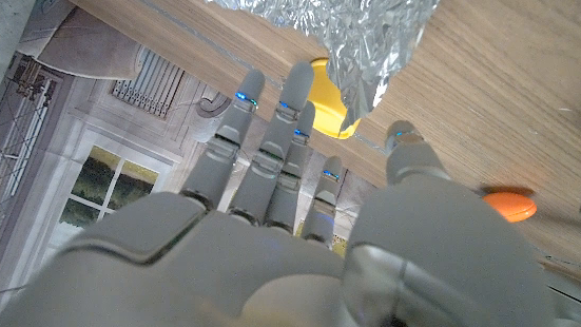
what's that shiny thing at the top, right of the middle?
a crumpled piece of foil
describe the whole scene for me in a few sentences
a grey robot hand with jointed fingers reaches over a wood-grain surface, with small blue lights showing near the fingertips. past the fingers there's a crumpled sheet of shiny foil partly covering something yellow, and an orange object sits off to the right. on the left there's a picture or backdrop of a pale building with a window.
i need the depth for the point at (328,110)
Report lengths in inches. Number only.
9.4
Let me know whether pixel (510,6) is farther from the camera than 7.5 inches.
nope
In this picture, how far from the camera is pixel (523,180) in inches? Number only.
10.4
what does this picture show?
a grey robotic hand held over a wooden surface with crumpled foil, a yellow object and an orange object on it.
